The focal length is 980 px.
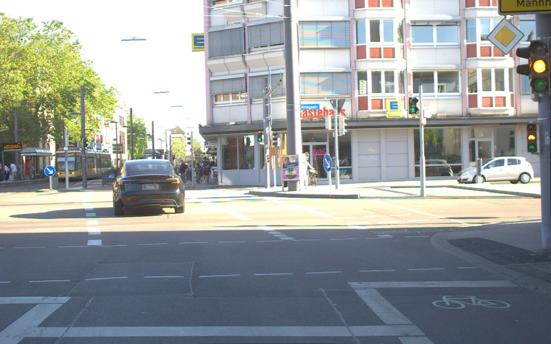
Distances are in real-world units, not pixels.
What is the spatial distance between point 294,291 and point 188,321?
219 cm

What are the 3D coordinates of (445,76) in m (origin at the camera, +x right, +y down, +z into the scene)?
(10.31, -5.51, 59.04)

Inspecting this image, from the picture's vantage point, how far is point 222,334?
808cm

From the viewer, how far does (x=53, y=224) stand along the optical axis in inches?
895

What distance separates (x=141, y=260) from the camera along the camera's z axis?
46.5ft

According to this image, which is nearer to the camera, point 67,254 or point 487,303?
point 487,303

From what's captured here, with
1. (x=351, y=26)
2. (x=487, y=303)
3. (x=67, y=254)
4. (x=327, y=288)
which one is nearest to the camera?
(x=487, y=303)

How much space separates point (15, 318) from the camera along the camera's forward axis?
895 centimetres

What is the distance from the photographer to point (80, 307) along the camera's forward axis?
9.68 metres

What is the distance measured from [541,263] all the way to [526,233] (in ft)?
15.5

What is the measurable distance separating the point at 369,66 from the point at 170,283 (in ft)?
156

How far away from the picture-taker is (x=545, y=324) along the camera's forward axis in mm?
8741

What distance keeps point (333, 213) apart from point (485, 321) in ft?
51.8

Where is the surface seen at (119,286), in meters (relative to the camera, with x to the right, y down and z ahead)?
(-1.76, 1.34, 11.22)

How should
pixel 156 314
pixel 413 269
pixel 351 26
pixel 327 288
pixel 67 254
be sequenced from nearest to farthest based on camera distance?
pixel 156 314 < pixel 327 288 < pixel 413 269 < pixel 67 254 < pixel 351 26

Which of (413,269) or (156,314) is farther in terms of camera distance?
(413,269)

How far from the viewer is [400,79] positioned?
2322 inches

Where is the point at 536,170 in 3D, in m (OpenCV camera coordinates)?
(13.77, 0.11, 51.52)

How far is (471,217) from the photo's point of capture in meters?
22.7

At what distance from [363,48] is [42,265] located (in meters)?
46.4

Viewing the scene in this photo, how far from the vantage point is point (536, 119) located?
58.5 m

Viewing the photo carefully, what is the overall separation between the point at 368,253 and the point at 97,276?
4.70 m

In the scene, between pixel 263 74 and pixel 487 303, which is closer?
pixel 487 303
